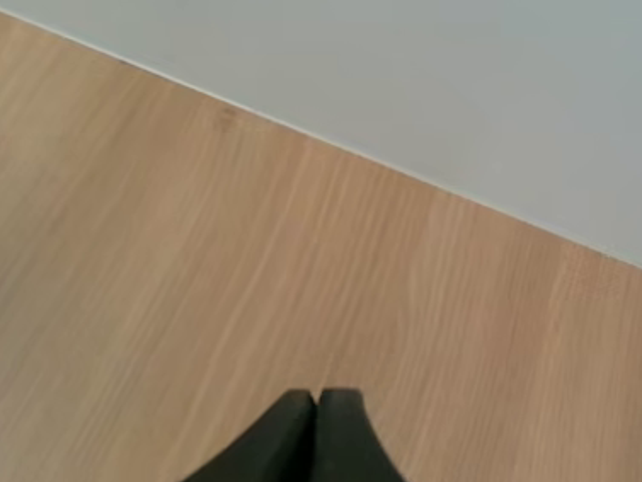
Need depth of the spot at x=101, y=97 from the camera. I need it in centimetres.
38.3 centimetres
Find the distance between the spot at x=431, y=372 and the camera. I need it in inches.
13.4 inches
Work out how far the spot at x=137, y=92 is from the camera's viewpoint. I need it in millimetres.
387 millimetres
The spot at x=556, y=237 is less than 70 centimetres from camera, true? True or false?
true
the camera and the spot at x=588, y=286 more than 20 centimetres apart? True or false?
true
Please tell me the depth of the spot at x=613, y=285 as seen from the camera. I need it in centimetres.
37.2 centimetres
